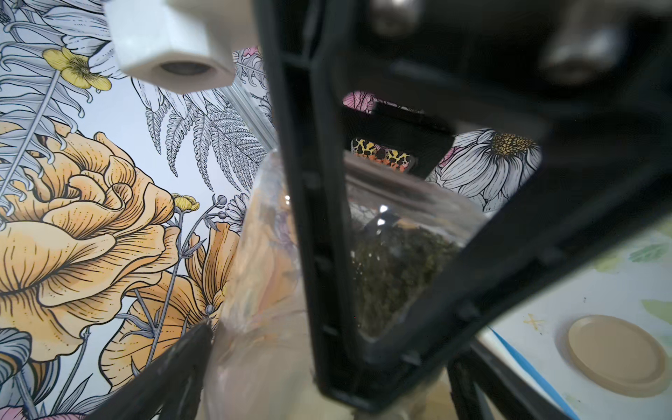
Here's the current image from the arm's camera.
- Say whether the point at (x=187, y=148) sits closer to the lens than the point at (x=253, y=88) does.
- yes
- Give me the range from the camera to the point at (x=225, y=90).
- 580mm
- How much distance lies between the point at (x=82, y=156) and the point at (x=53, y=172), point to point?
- 38mm
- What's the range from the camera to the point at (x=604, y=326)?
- 310mm
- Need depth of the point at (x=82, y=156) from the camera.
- 326mm
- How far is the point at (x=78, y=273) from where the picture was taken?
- 289mm
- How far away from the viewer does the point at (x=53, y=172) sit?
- 298mm
